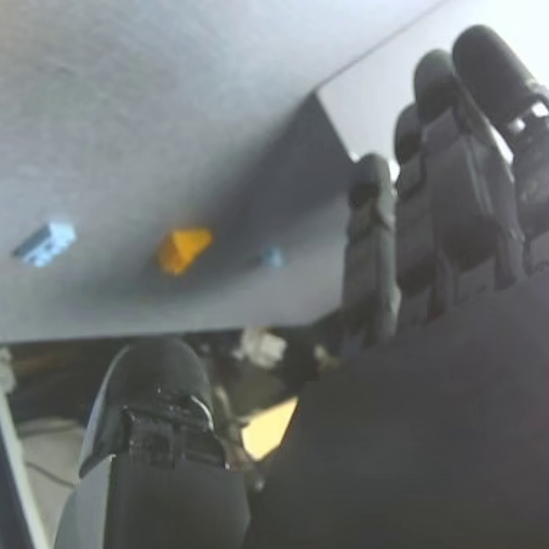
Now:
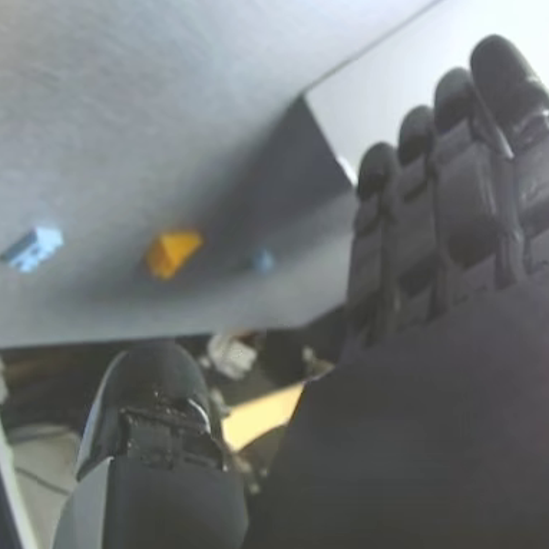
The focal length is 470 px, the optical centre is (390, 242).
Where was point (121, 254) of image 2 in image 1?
[132, 250]
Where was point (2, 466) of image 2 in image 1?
[12, 459]
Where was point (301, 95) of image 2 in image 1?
[314, 91]
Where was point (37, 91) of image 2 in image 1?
[54, 86]
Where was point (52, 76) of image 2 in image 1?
[68, 71]
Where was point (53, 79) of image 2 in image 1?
[69, 74]
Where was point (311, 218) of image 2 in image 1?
[321, 215]
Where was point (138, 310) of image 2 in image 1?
[148, 306]
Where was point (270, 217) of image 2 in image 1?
[280, 214]
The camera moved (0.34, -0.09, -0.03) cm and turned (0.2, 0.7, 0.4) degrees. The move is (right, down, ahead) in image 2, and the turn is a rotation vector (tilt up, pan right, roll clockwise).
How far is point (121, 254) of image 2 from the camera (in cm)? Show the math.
Match in image 1: (132, 250)
Lens distortion: small
Corrected for the turn = (132, 250) rotated by (-0.2, -0.7, -0.4) degrees = (125, 254)
Shift in x = 125 - 121 = 4 px, too small to triangulate
Depth ≈ 35.5 cm
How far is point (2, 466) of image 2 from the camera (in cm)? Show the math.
Match in image 1: (12, 459)
Lens distortion: too large to triangulate
Depth ≈ 54.6 cm
